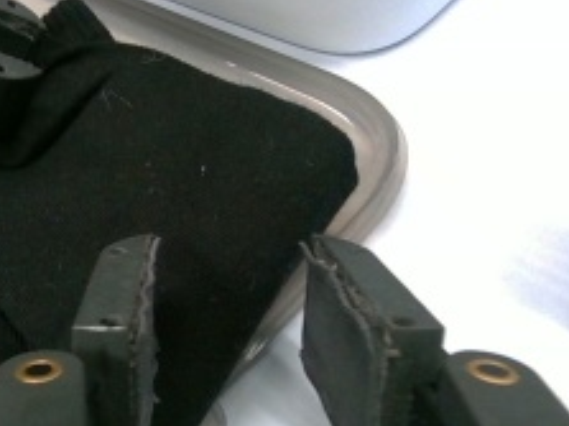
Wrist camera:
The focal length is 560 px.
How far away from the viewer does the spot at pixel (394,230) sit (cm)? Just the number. 14.9
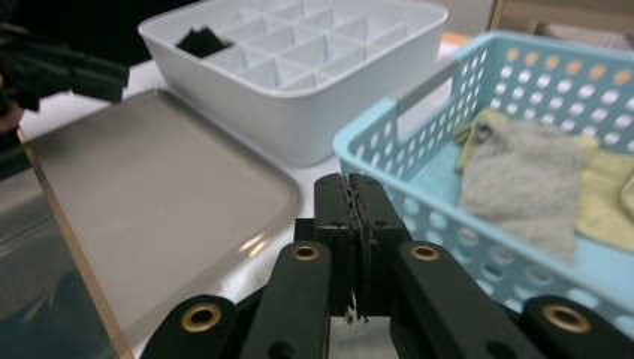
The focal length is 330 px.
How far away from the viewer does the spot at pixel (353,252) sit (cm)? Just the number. 8.3
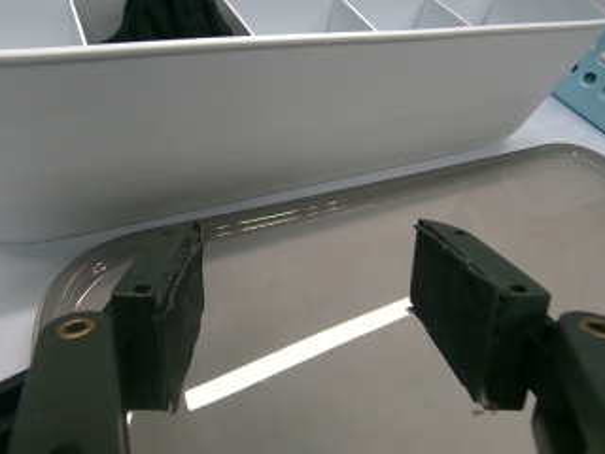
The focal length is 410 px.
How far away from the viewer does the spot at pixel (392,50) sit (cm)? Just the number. 14.0
